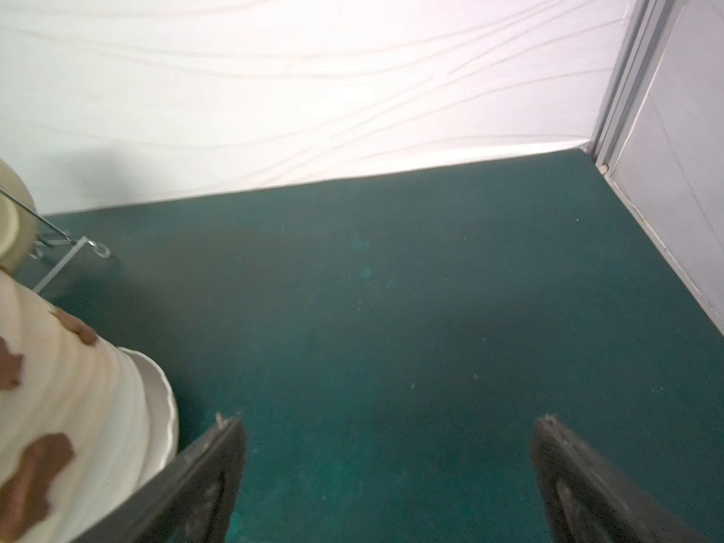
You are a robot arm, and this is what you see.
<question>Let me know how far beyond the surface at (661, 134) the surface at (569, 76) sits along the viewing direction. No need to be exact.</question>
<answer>49 millimetres</answer>
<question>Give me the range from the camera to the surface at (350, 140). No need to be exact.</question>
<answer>432 millimetres</answer>
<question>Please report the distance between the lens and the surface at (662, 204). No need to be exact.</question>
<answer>309 millimetres</answer>
